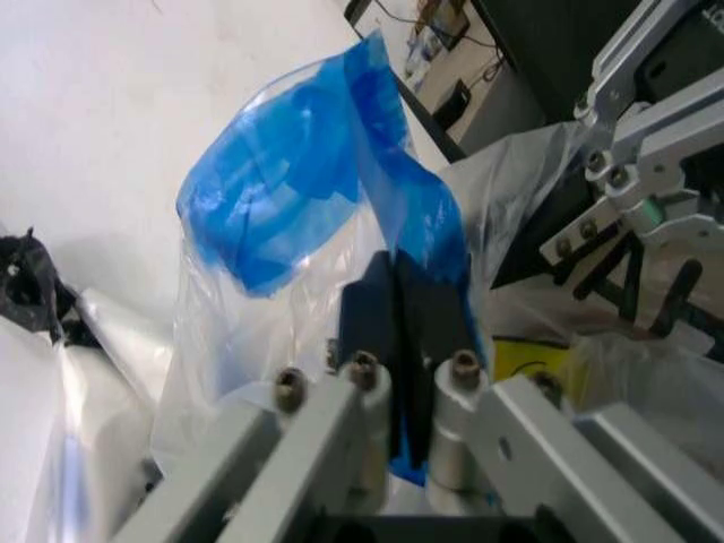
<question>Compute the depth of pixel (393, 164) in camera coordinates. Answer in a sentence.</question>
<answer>The distance between the lens and pixel (393, 164) is 13cm.</answer>
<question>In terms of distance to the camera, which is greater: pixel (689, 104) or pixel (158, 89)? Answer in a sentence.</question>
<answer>Ranking pixel (689, 104) and pixel (158, 89) by depth, the farther comes out as pixel (158, 89).</answer>
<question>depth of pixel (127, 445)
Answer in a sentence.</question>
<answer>The camera is separated from pixel (127, 445) by 31cm.</answer>
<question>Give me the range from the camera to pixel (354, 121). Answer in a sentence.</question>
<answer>The camera sees pixel (354, 121) at a depth of 13cm.</answer>
